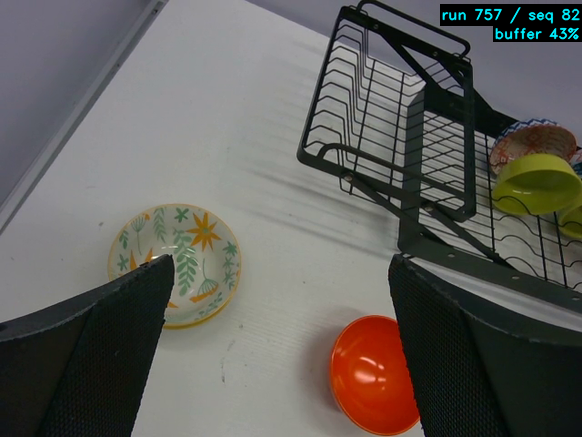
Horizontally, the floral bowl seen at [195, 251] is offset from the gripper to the left.
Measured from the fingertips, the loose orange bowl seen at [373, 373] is 11.5 inches away.
